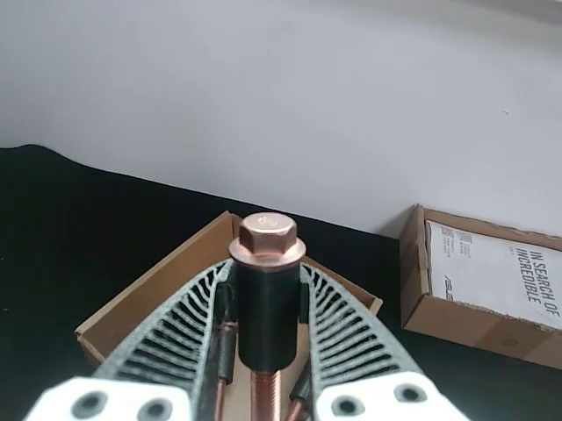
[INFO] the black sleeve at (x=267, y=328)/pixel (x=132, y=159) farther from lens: pixel (x=132, y=159)
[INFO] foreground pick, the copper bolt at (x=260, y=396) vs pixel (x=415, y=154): the copper bolt at (x=260, y=396)
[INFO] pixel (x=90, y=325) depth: 26 cm
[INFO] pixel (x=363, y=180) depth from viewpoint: 39 cm
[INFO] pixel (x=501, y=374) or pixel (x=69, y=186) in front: pixel (x=501, y=374)
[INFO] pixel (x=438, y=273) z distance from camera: 35 cm
